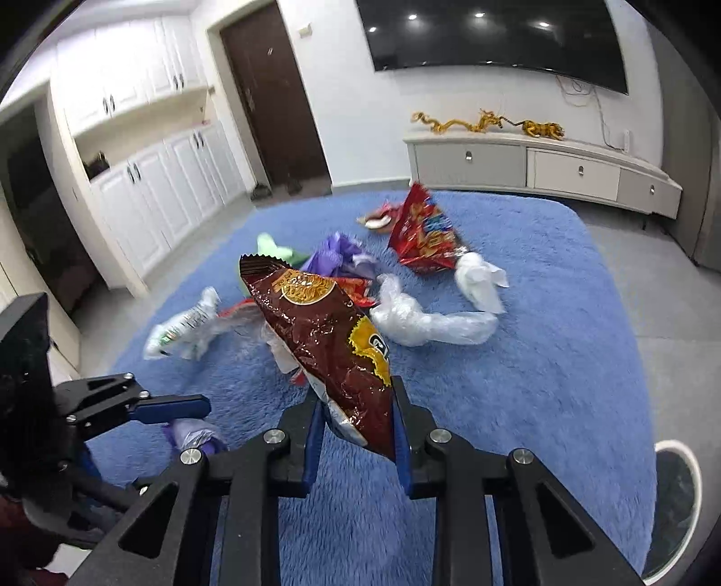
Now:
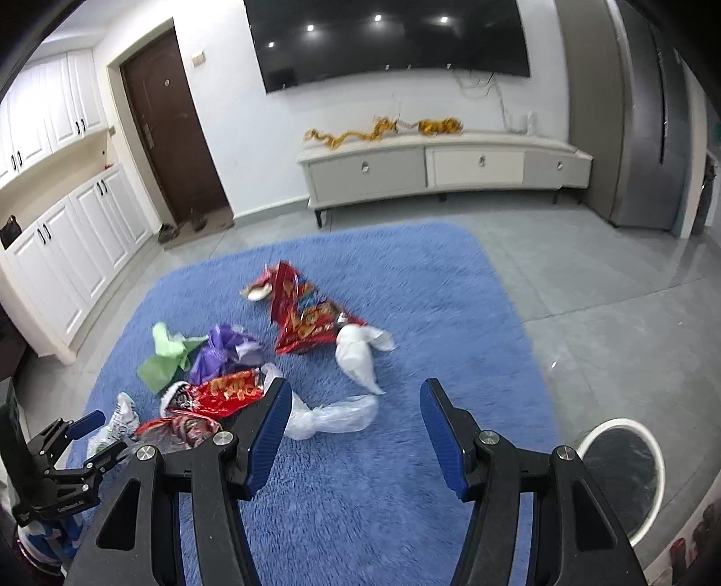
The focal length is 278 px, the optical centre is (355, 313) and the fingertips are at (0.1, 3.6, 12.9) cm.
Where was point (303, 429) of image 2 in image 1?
[418, 332]
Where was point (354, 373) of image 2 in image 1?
[473, 295]
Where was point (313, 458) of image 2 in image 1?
[419, 370]
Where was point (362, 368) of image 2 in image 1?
[482, 288]
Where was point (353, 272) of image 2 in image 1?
[469, 222]
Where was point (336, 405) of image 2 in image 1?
[456, 315]
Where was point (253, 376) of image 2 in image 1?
[364, 287]
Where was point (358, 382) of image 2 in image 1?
[475, 304]
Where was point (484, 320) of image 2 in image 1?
[592, 283]
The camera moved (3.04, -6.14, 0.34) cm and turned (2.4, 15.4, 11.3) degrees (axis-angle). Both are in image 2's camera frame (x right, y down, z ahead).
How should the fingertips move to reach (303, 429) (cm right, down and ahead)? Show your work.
Same point in image 1: (418, 332)
Lens distortion: too large to triangulate
Estimated depth ~ 16.9 cm
Right of the camera ~ -3.5 cm
Down from the camera ~ 7.6 cm
From the fingertips = (right, down, depth) - fingertips = (-3.5, 7.6, 16.9) - (0.1, 3.6, 12.9) = (-3.6, 4.0, 4.0) cm
Would closing now pinch that exact spot? no
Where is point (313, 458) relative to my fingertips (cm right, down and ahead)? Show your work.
Same point in image 1: (419, 370)
Lens distortion: too large to triangulate
Estimated depth ~ 17.3 cm
Right of the camera ~ -2.9 cm
Down from the camera ~ 10.1 cm
From the fingertips = (right, down, depth) - fingertips = (-2.9, 10.1, 17.3) - (0.1, 3.6, 12.9) = (-3.0, 6.5, 4.4) cm
Would closing now pinch that exact spot? no
